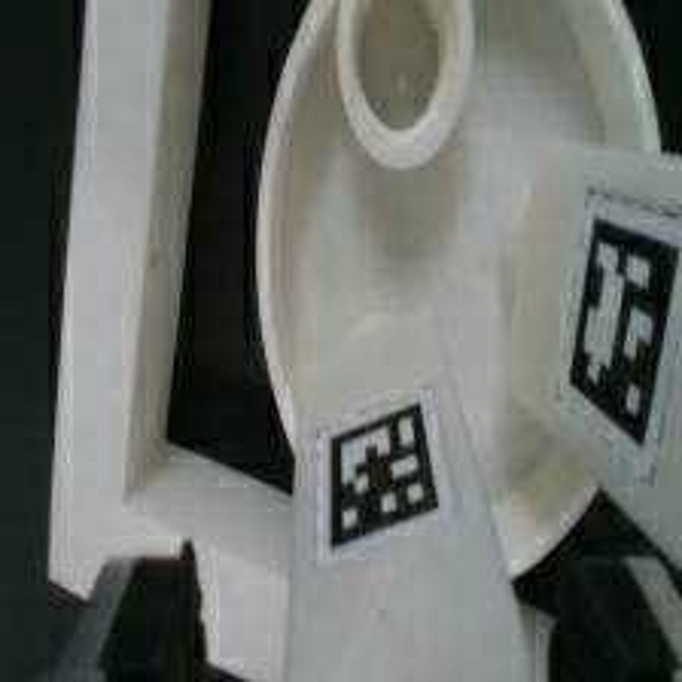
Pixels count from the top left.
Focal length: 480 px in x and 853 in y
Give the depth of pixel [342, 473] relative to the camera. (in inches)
3.5 inches
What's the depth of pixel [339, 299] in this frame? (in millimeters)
142 millimeters
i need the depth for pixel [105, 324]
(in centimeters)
12.4 centimeters
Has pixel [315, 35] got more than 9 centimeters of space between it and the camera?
yes
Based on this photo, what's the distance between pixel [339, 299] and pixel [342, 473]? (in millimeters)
55 millimeters
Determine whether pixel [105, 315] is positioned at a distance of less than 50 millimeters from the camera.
no
